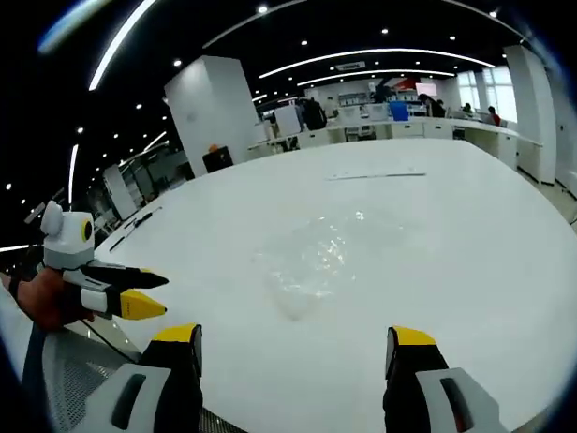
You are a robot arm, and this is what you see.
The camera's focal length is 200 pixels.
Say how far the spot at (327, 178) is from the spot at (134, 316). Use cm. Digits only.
57.4
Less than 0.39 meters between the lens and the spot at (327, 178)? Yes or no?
no
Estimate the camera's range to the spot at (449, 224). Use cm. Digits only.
25.8
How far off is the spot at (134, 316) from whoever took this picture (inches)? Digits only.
5.1
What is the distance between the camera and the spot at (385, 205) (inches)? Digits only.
14.4
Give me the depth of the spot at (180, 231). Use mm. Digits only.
532
